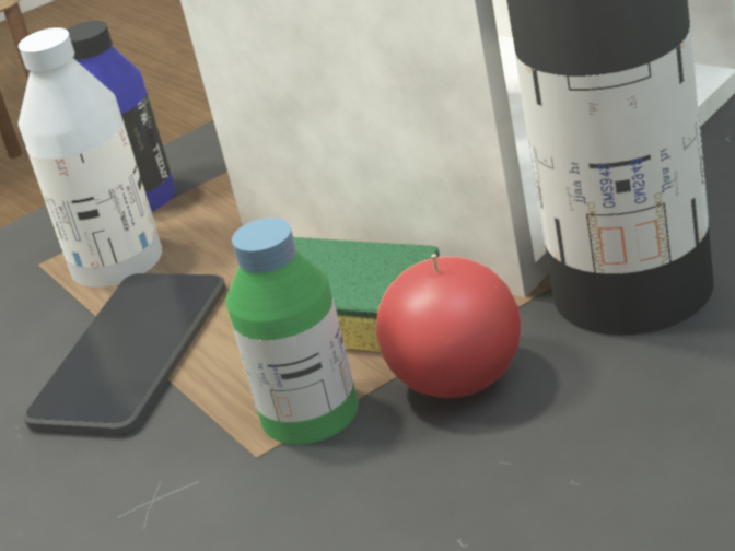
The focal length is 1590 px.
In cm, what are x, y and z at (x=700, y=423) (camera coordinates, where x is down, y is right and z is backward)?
(7.2, 16.2, -77.9)

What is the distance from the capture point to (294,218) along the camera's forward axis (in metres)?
0.990

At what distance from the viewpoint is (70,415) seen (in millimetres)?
871

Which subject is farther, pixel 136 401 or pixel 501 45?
pixel 501 45

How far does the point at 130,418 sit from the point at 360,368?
0.128 meters

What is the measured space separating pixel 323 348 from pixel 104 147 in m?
0.233

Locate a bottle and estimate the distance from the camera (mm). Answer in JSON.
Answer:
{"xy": [84, 165], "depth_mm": 950}

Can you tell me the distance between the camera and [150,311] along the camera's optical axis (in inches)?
37.23

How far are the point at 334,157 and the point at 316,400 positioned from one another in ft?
0.597

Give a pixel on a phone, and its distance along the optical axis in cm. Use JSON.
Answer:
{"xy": [126, 354], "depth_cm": 91.1}

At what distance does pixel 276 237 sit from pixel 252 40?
0.187m

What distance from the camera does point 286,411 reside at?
2.668 ft

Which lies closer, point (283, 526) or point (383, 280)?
point (283, 526)

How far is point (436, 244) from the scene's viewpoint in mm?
919

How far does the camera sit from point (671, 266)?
0.829 meters

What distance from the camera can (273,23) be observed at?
90.3 centimetres

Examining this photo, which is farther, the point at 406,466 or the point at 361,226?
the point at 361,226

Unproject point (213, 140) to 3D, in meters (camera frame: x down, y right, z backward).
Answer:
(-0.097, -0.110, -1.139)

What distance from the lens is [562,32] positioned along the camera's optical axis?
2.488 ft
